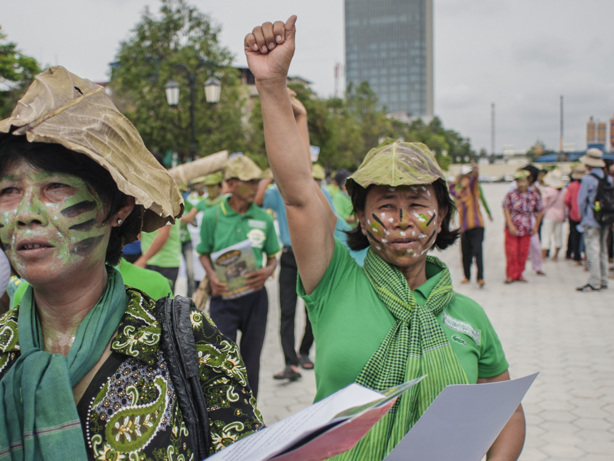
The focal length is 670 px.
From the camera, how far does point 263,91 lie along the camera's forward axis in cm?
199

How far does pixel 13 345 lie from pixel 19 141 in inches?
19.4

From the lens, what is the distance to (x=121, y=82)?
27379 millimetres

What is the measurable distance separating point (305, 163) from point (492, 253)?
1578cm

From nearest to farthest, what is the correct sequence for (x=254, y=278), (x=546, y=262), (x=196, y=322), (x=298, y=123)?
(x=196, y=322)
(x=298, y=123)
(x=254, y=278)
(x=546, y=262)

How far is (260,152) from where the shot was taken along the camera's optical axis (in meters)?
33.2

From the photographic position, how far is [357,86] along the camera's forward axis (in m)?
53.6

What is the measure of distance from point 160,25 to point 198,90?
3.06 m

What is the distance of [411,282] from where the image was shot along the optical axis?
2310 millimetres

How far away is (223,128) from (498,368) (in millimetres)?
25396

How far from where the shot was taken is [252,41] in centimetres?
193

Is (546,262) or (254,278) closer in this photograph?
(254,278)

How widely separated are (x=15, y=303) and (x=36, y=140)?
467 mm

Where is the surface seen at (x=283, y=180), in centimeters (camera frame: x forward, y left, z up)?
(209, 8, 15)

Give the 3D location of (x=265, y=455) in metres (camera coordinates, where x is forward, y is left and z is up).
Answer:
(0.98, 0.06, -0.34)

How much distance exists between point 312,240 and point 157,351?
0.75m

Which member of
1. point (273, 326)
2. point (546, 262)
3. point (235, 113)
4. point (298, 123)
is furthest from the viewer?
point (235, 113)

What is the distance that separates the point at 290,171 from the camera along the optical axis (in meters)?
2.07

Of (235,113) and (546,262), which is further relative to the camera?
(235,113)

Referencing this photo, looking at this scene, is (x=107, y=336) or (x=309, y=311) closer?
(x=107, y=336)

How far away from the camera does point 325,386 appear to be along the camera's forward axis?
7.12 feet

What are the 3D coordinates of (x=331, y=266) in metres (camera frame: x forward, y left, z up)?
(2.28, -0.07, -0.12)

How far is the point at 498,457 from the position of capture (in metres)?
2.08
